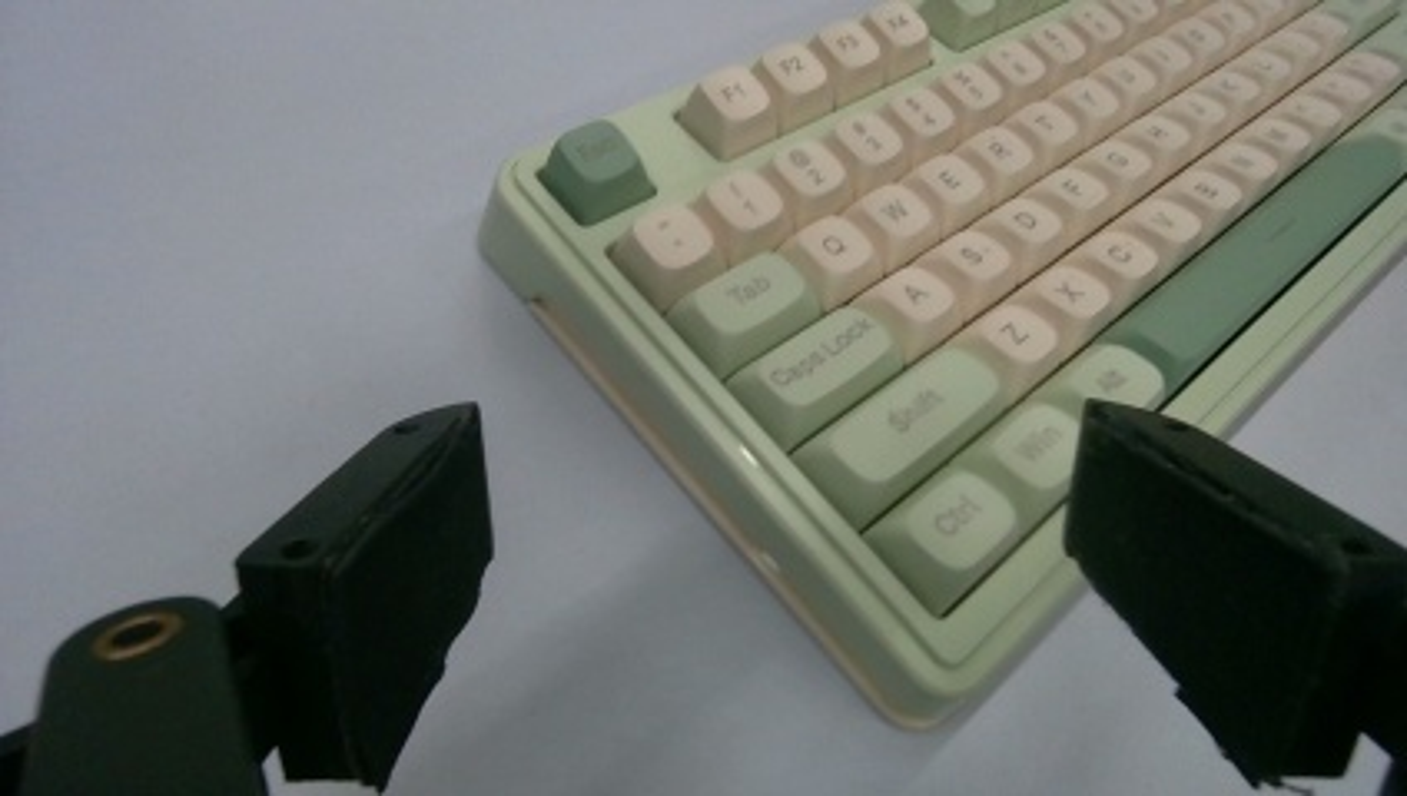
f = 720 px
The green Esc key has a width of 2.0 cm.
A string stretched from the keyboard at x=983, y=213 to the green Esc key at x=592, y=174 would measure 9.1 cm.
